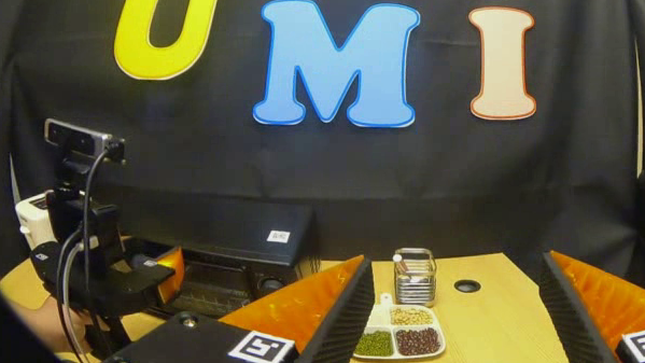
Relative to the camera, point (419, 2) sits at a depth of 62 cm.
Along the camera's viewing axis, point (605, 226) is 67 cm out.
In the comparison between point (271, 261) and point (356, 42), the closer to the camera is point (271, 261).
